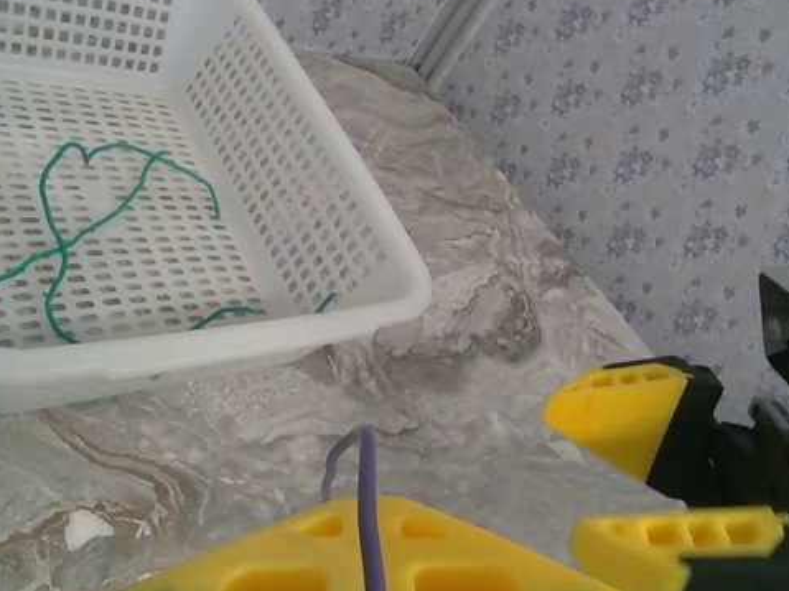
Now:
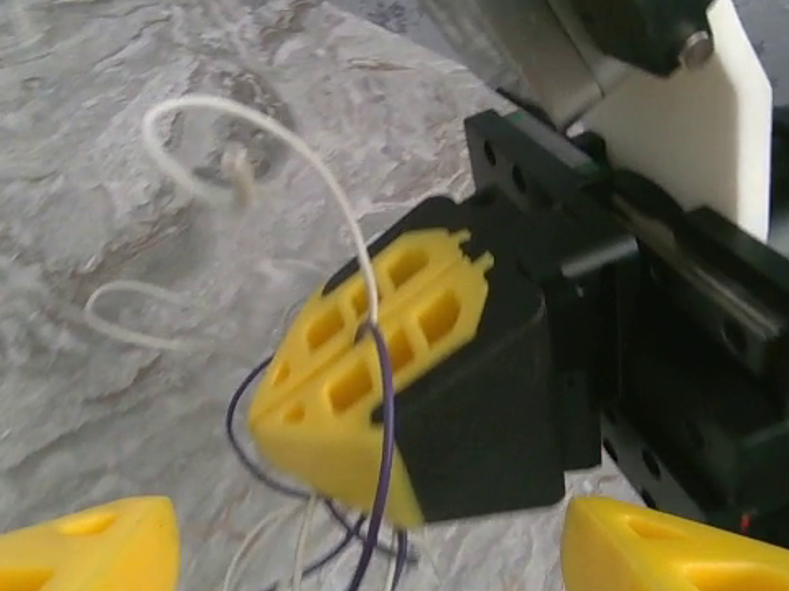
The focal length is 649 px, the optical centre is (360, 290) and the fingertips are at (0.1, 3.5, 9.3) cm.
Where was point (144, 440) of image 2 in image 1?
[392, 468]
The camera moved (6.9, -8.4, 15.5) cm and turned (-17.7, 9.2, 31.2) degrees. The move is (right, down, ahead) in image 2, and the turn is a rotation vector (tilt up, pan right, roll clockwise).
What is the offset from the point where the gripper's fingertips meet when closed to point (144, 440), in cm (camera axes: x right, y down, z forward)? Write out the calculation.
In image 1: (392, 468)
Lens distortion: small
Without the rotation = (392, 468) rotated by (17.7, -9.2, -31.2) degrees = (325, 259)
Parallax in x = 325 − 144 = 181 px
Pixels from centre = 325 − 360 = -35 px
Depth = (focal length × move right − pixels from centre × move ahead) ÷ parallax = (649 × 6.9 − (-35) × 15.5) ÷ 181 = (4478.1 − (-542.5)) ÷ 181 = 5020.6 ÷ 181 = 27.7 cm
Right of the camera = (x − centre x) × depth ÷ focal length = (144 − 360) × 27.7 ÷ 649 = -9.2 cm
Down from the camera = (y − centre y) × depth ÷ focal length = (440 − 290) × 27.7 ÷ 649 = 6.4 cm
Offset = (right, down, depth) − fingertips = (-9.2, 6.4, 27.7) − (0.1, 3.5, 9.3) = (-9.3, 2.9, 18.4) cm
Between the fingers? no
